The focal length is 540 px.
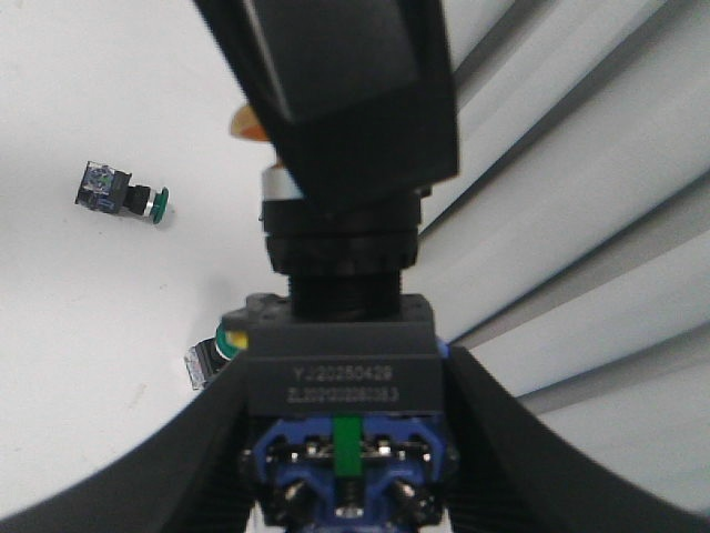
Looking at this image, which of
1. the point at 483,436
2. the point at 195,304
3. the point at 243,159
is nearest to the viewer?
the point at 483,436

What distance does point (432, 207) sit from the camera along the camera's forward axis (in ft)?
1.941

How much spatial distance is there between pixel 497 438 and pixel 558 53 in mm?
447

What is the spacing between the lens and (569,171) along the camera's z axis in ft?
1.527

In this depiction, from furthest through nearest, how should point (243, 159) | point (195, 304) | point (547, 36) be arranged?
point (243, 159), point (195, 304), point (547, 36)

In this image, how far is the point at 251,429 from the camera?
3.53 inches

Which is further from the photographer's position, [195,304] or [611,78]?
[195,304]

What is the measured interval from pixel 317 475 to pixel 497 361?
48.5 cm

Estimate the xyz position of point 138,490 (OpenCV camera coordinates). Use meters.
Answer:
(-0.025, 0.027, 0.064)

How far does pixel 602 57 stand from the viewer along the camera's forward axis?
43.4cm

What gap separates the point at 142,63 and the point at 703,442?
0.686 m

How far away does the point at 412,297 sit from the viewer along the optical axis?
108mm

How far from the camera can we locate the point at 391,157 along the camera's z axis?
8.5 cm

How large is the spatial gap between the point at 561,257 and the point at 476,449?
17.22 inches

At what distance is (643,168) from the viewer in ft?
1.372

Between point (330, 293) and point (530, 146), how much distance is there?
484 mm

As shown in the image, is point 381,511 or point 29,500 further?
point 29,500

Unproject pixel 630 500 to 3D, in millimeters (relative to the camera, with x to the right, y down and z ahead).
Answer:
(32, 28, 64)

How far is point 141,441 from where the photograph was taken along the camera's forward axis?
0.448 metres

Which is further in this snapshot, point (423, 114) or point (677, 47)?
point (677, 47)

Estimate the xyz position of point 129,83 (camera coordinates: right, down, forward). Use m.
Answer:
(-0.258, -0.197, 0.641)

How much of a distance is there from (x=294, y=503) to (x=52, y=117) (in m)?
0.579

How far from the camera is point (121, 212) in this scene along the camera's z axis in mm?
544
